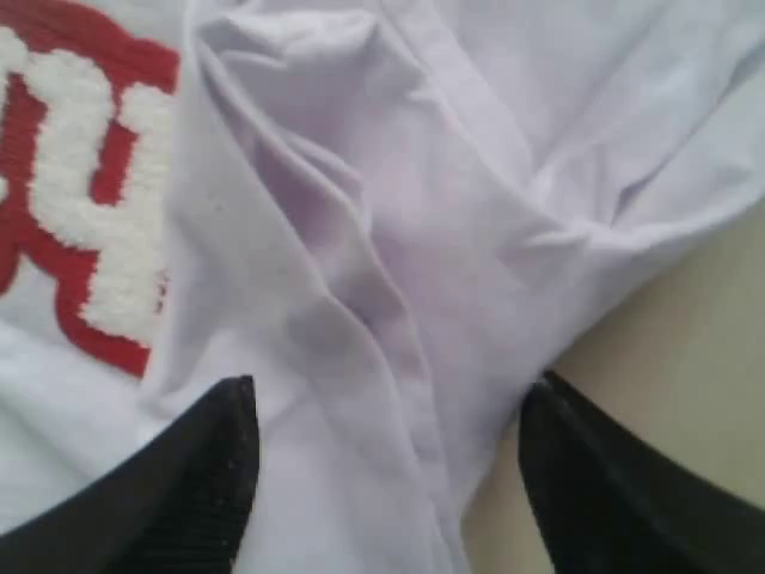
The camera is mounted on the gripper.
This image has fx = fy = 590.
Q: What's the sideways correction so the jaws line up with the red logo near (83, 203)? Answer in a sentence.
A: The lateral offset of the red logo near (83, 203) from the gripper fingertips is 77 millimeters left.
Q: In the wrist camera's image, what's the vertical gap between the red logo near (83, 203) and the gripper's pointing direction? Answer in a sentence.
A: Seen from the wrist camera, the red logo near (83, 203) sits off the gripper axis vertically, at 32 millimeters up.
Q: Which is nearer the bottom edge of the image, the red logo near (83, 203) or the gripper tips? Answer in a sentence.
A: The gripper tips are closer to the bottom edge than the red logo near (83, 203).
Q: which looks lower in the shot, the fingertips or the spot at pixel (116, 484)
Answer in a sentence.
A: The spot at pixel (116, 484) is lower in the shot.
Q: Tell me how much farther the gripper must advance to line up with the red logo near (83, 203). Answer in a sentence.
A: Measured along the approach axis, the fingertips are short of the red logo near (83, 203) by 46 millimeters.
